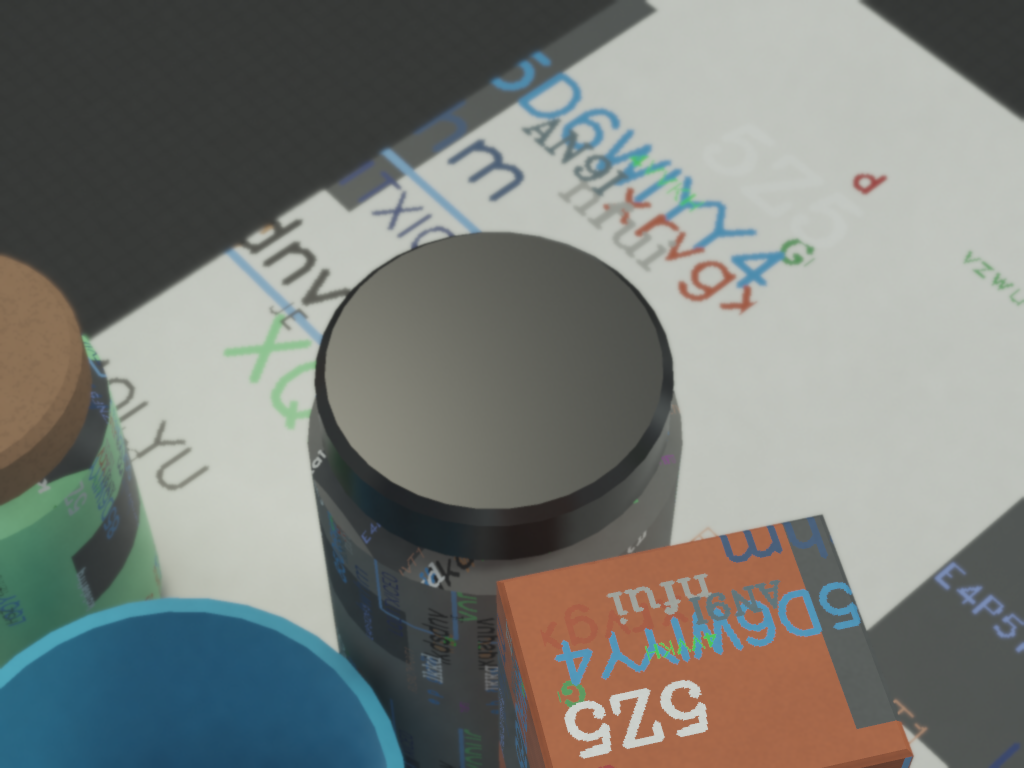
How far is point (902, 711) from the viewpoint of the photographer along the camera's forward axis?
0.464 metres

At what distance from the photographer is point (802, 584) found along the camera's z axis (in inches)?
10.29

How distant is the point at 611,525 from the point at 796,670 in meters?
0.091

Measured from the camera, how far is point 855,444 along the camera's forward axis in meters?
0.506

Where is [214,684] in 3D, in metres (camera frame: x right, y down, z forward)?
(-0.059, 0.060, 0.406)

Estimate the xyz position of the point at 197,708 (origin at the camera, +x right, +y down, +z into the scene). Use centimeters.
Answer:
(-6.4, 6.6, 41.5)

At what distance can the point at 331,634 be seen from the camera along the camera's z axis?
1.560ft

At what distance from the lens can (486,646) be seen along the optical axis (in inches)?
13.94

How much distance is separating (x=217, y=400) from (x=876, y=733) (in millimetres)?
292

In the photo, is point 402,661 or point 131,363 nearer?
point 402,661

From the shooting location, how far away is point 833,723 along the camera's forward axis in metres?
0.250

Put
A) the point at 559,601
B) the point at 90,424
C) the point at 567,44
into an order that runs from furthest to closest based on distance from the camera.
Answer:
the point at 567,44 > the point at 90,424 > the point at 559,601

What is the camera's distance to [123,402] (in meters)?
0.513

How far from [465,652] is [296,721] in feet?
0.222

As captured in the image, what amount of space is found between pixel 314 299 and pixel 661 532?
0.648ft

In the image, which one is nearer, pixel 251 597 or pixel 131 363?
pixel 251 597

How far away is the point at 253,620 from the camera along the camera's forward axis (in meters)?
0.380

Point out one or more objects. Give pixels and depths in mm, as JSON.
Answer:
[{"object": "jar", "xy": [480, 461], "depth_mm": 330}]
